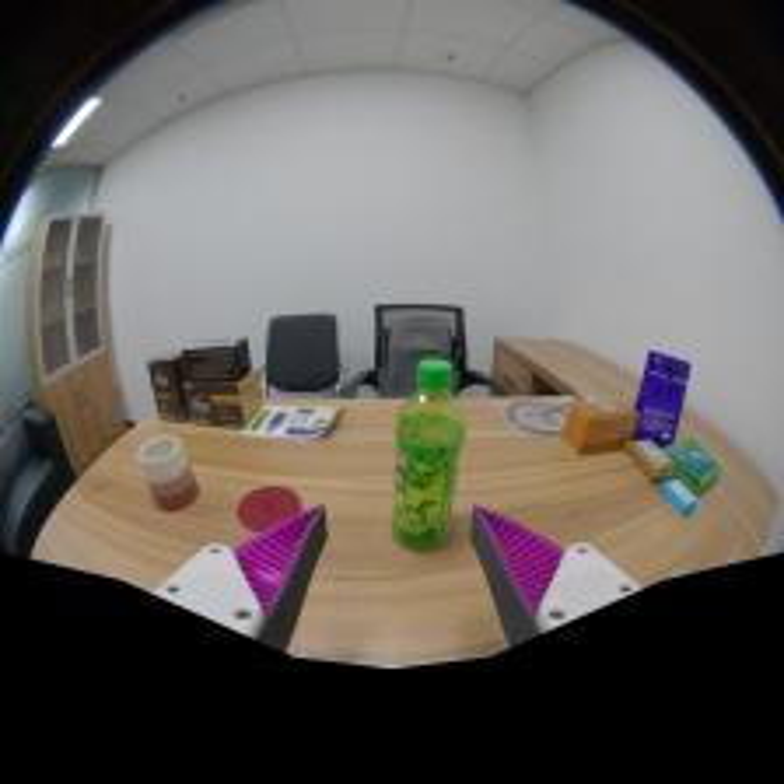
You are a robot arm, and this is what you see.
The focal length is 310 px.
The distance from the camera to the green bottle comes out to 25.2 cm.
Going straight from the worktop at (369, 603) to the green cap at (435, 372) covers 22.1 cm.
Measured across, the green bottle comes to 5.2 cm.
